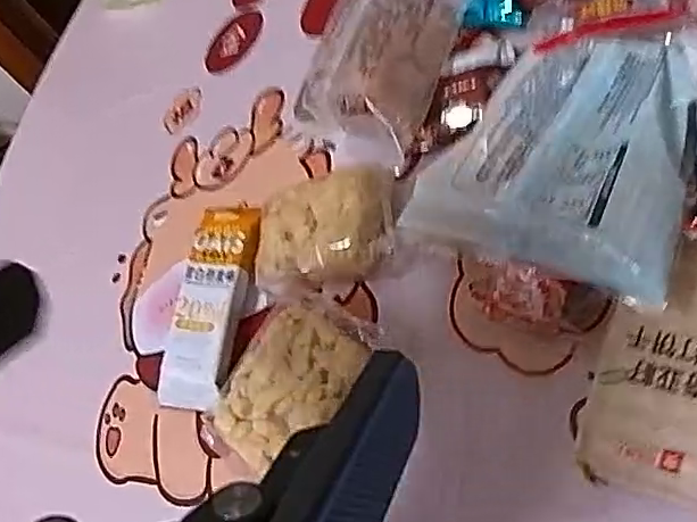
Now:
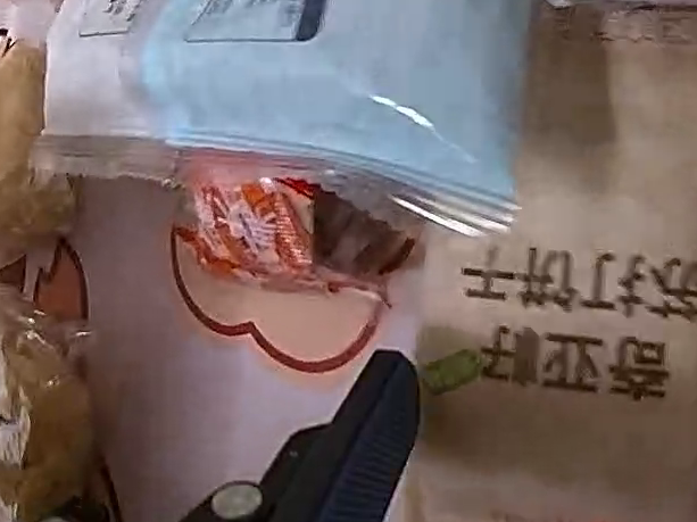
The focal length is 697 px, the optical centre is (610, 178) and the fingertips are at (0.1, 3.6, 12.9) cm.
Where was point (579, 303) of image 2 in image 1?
[676, 355]
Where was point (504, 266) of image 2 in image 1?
[646, 335]
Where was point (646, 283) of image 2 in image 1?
out of view
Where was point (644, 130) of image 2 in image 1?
out of view
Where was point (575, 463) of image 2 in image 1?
[661, 423]
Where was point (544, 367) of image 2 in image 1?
[656, 379]
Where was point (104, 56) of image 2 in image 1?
[473, 202]
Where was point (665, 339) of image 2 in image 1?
out of view
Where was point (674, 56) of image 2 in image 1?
out of view
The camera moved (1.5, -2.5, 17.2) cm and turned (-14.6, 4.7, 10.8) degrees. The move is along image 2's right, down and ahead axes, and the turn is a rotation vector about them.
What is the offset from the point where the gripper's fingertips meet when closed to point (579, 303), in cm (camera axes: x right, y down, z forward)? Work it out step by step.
Match in image 1: (676, 355)
Lens distortion: small
With the camera's turn undone = (676, 355) rotated by (14.6, -4.7, -10.8) degrees = (632, 165)
Disparity in y = 165 − 303 = -138 px
Pixels from centre = 165 − 178 = -13 px
Depth = (focal length × move down − pixels from centre × move ahead) / disparity = (697 × (-2.5) − (-13) × 17.2) / (-138) = (-1742.5 − (-223.6)) / (-138) = -1518.9 / (-138) = 11.0 cm
Right of the camera = (x − centre x) × depth / focal length = (579 − 610) × 11.0 / 697 = -0.5 cm
Down from the camera = (y − centre y) × depth / focal length = (303 − 178) × 11.0 / 697 = 2.0 cm
From the fingertips = (right, down, depth) − fingertips = (-0.5, 2.0, 11.0) − (0.1, 3.6, 12.9) = (-0.6, -1.6, -1.9) cm
Is that point where the fingertips would close? no
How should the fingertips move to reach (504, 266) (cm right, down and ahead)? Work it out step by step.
Match in image 1: (646, 335)
Lens distortion: small
With the camera's turn undone = (646, 335) rotated by (14.6, -4.7, -10.8) degrees = (600, 152)
Disparity in y = 152 − 266 = -114 px
Pixels from centre = 152 − 178 = -26 px
Depth = (focal length × move down − pixels from centre × move ahead) / disparity = (697 × (-2.5) − (-26) × 17.2) / (-114) = (-1742.5 − (-447.2)) / (-114) = -1295.3 / (-114) = 11.4 cm
Right of the camera = (x − centre x) × depth / focal length = (504 − 610) × 11.4 / 697 = -1.7 cm
Down from the camera = (y − centre y) × depth / focal length = (266 − 178) × 11.4 / 697 = 1.4 cm
From the fingertips = (right, down, depth) − fingertips = (-1.7, 1.4, 11.4) − (0.1, 3.6, 12.9) = (-1.8, -2.2, -1.5) cm
Is that point where the fingertips would close? no
